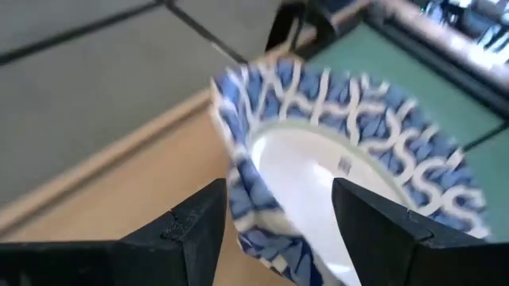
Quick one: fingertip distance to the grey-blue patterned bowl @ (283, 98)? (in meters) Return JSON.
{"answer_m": 0.116}
